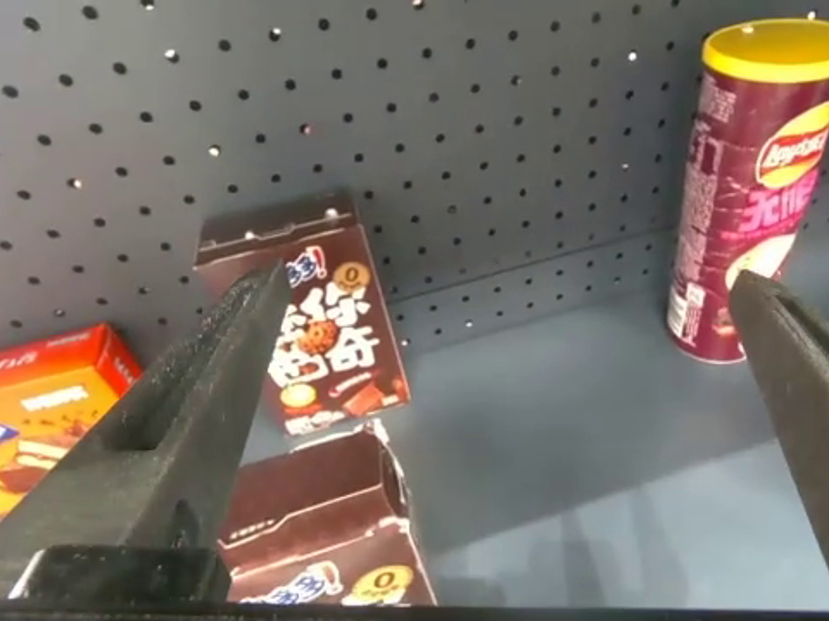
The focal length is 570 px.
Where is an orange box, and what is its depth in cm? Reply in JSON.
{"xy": [9, 404], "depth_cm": 31.5}
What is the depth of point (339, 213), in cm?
31.8
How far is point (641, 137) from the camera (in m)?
0.373
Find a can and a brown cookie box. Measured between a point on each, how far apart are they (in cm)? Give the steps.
Can: pixel (778, 61), depth ≈ 26.7 cm
Brown cookie box: pixel (335, 378), depth ≈ 36.9 cm
Difference in the image plane ≈ 28.3 cm
Depth difference = 36.9 - 26.7 = 10.2 cm
Total distance = √(difference in the image plane² + depth difference²) = √(28.3² + 10.2²) = 30.1 cm
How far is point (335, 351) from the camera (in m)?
0.354
